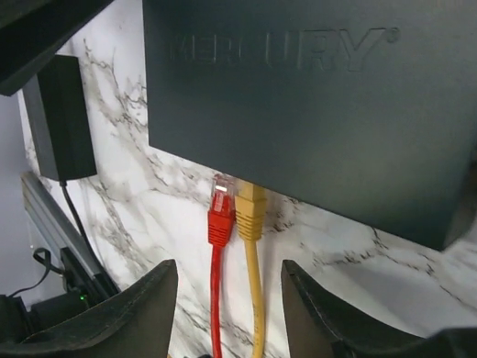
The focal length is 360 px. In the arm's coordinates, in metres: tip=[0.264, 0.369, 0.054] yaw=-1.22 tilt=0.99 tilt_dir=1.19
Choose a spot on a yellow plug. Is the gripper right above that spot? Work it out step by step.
Yellow plug: at (251, 207)
Where the gripper would land: (290, 246)
Error right in the picture: about -0.009 m
Error up in the picture: about 0.020 m
Picture right, in the arm's axes = (cos(yaw), sin(yaw)) = (cos(-1.22), sin(-1.22)) = (0.344, -0.939)
Picture up, in the arm's axes = (-sin(yaw), cos(yaw)) = (0.939, 0.344)
Move = error right * picture right + error up * picture up = -0.009 * (0.344, -0.939) + 0.020 * (0.939, 0.344) = (0.016, 0.015) m
Target = tip + move = (0.264, 0.369) + (0.016, 0.015) = (0.280, 0.384) m
Length of the move = sqrt(0.016^2 + 0.015^2) = 0.022 m
Lined up (within 0.02 m)? 0.022 >= 0.02, so no
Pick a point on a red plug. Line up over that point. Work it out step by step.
Red plug: at (222, 213)
Where the gripper would land: (290, 246)
Error right in the picture: about -0.039 m
Error up in the picture: about 0.010 m
Picture right, in the arm's axes = (cos(yaw), sin(yaw)) = (cos(-1.22), sin(-1.22)) = (0.344, -0.939)
Picture up, in the arm's axes = (-sin(yaw), cos(yaw)) = (0.939, 0.344)
Move = error right * picture right + error up * picture up = -0.039 * (0.344, -0.939) + 0.010 * (0.939, 0.344) = (-0.004, 0.040) m
Target = tip + move = (0.264, 0.369) + (-0.004, 0.040) = (0.260, 0.409) m
Length of the move = sqrt((-0.004)^2 + 0.040^2) = 0.040 m
Already lined up (within 0.02 m)? 0.040 >= 0.02, so no
